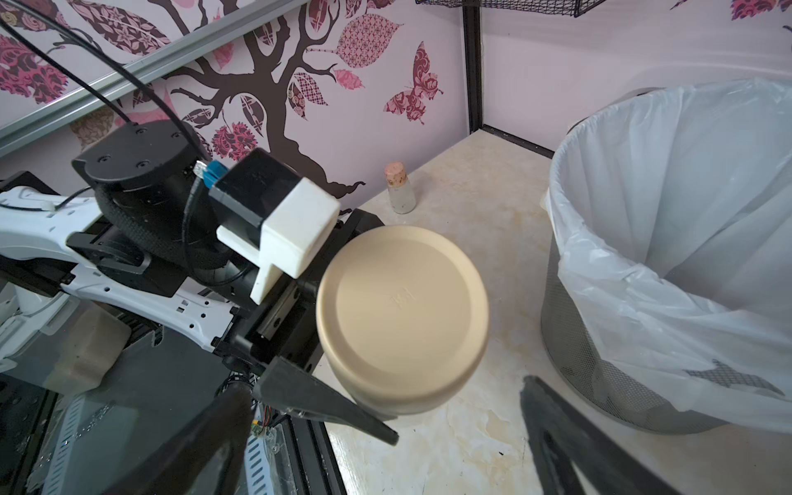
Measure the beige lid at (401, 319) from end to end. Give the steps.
Physical size ≈ 7.8 cm
Opposite edges: (318, 328), (488, 310)
Apparent size = √((488 − 318)² + (328 − 310)²) = 171 px
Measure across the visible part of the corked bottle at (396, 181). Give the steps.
Physical size ≈ 12.1 cm
Opposite edges: (390, 163), (407, 212)
Apparent size = √((407 − 390)² + (212 − 163)²) = 52 px
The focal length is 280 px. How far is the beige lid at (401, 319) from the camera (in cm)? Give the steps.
Distance from the camera = focal length × physical size / apparent size = 280 × 7.8 / 171 = 12.8 cm
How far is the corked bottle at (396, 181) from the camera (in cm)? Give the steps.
Distance from the camera = focal length × physical size / apparent size = 280 × 12.1 / 52 = 65.2 cm
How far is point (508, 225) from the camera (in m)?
0.592
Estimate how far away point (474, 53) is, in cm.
72.7
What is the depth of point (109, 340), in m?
0.644
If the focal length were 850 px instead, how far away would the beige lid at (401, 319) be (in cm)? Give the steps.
Distance from the camera = focal length × physical size / apparent size = 850 × 7.8 / 171 = 38.8 cm
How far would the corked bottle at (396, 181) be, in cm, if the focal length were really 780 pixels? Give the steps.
Distance from the camera = focal length × physical size / apparent size = 780 × 12.1 / 52 = 181.5 cm
